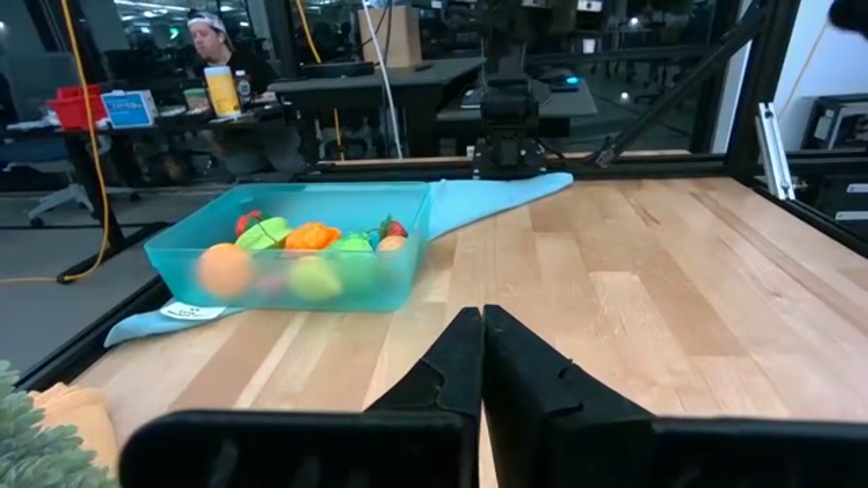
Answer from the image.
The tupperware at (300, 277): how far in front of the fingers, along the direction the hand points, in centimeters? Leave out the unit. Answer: 26.3
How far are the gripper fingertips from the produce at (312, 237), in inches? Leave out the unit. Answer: 15.0
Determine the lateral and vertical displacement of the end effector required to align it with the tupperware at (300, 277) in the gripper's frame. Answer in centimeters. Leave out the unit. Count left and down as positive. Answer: 13.4, 10.3
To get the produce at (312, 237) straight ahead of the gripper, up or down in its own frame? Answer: down
